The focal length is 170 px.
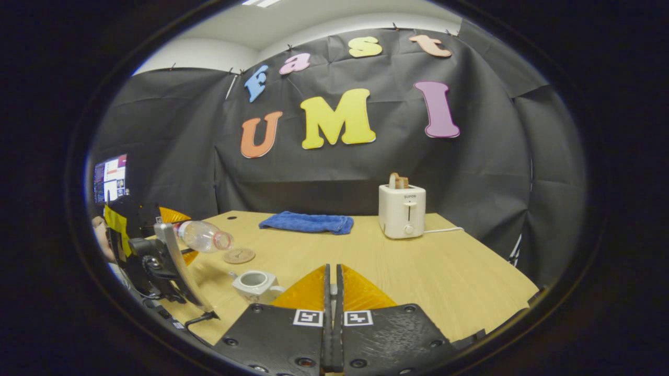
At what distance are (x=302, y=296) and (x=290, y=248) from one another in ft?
1.251

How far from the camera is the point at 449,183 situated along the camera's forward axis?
56.1cm

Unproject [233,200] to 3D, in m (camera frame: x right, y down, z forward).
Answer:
(-0.693, 0.062, 0.977)

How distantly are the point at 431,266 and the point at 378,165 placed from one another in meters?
0.487

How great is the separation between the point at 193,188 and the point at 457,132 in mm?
1582

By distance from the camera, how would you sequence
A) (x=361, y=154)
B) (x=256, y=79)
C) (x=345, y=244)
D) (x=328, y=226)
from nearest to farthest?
(x=345, y=244) → (x=328, y=226) → (x=361, y=154) → (x=256, y=79)

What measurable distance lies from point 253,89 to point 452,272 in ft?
5.213

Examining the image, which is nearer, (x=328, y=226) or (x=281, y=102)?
(x=328, y=226)

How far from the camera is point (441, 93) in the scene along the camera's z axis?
46.7cm

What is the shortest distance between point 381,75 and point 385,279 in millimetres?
920

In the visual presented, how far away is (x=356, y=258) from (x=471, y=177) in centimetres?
57.2

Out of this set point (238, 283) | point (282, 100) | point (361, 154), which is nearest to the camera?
point (238, 283)

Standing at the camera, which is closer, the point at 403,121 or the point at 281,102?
the point at 403,121

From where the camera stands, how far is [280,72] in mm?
839

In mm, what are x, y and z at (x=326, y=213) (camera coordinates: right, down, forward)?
(-45, 109, 773)

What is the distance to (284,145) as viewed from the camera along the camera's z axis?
82.9cm

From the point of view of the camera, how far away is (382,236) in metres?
0.490

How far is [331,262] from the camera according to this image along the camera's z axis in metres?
0.358

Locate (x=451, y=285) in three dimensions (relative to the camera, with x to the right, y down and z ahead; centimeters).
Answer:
(20.9, 19.0, 20.0)

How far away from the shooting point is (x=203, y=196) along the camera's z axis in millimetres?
937

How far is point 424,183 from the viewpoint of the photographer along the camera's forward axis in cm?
61.0

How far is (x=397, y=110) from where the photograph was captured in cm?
59.2

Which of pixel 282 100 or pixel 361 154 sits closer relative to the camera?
pixel 361 154
